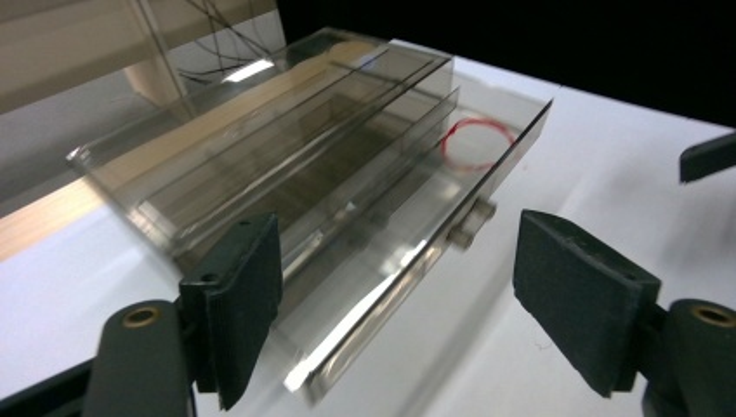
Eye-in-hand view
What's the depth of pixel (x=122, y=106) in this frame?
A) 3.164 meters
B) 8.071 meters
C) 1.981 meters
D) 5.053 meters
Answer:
C
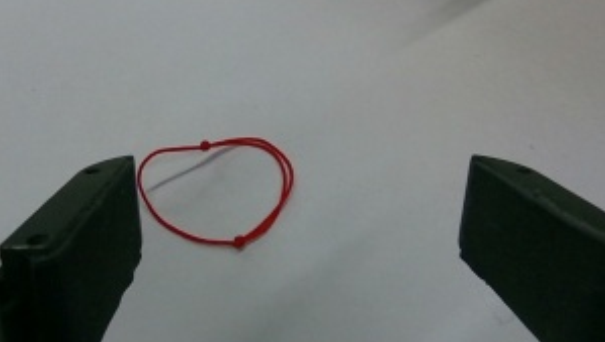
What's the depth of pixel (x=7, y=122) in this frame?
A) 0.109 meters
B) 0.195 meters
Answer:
B
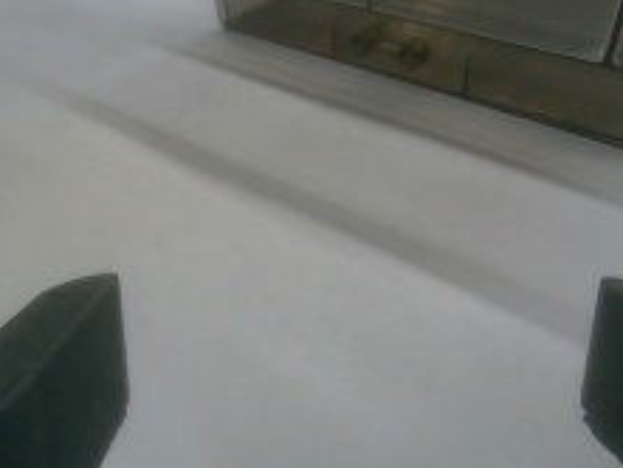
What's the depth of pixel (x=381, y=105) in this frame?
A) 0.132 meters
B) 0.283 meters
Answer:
B
